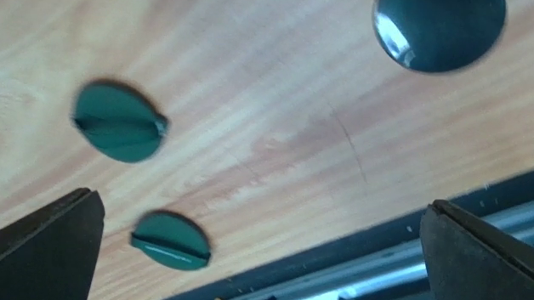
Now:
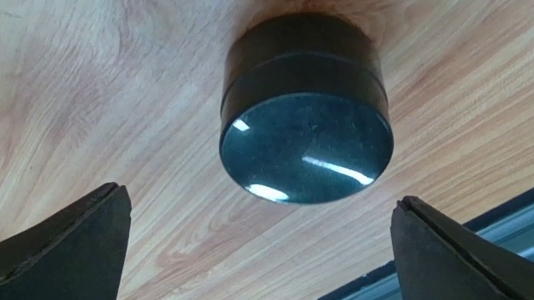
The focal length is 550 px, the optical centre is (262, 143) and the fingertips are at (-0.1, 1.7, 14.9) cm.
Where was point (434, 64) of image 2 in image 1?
out of view
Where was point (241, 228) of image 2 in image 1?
[336, 126]
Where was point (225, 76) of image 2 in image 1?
out of view
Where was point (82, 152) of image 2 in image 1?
[246, 13]
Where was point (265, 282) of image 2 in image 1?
[332, 194]
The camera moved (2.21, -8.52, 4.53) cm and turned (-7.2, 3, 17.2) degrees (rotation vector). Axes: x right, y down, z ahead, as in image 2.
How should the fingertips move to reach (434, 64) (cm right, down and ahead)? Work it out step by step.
Same point in image 1: out of view, so can't triangulate
Estimated depth ≈ 16.0 cm
Right of the camera = (x - centre x) * depth / focal length = (434 - 262) * 16.0 / 550 = 5.0 cm
Down from the camera = (y - centre y) * depth / focal length = (64 - 143) * 16.0 / 550 = -2.3 cm
Offset = (right, down, depth) - fingertips = (5.0, -2.3, 16.0) - (-0.1, 1.7, 14.9) = (5.1, -4.0, 1.1) cm
Is that point where the fingertips would close? no
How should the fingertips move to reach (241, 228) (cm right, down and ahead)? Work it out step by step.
Same point in image 1: (336, 126)
Lens distortion: small
Without the rotation = (336, 126) rotated by (7.2, -3, -17.2) degrees = (289, 40)
Parallax in y = 40 - 228 = -188 px
Pixels from centre = 40 - 143 = -103 px
Depth = (focal length * move down - pixels from centre * move ahead) / parallax = (550 * (-8.52) - (-103) * 4.53) / (-188) = (-4686 - (-466.59)) / (-188) = -4219.41 / (-188) = 22.4 cm
Right of the camera = (x - centre x) * depth / focal length = (241 - 262) * 22.4 / 550 = -0.9 cm
Down from the camera = (y - centre y) * depth / focal length = (228 - 143) * 22.4 / 550 = 3.5 cm
Offset = (right, down, depth) - fingertips = (-0.9, 3.5, 22.4) - (-0.1, 1.7, 14.9) = (-0.8, 1.8, 7.5) cm
Is that point where the fingertips would close? no
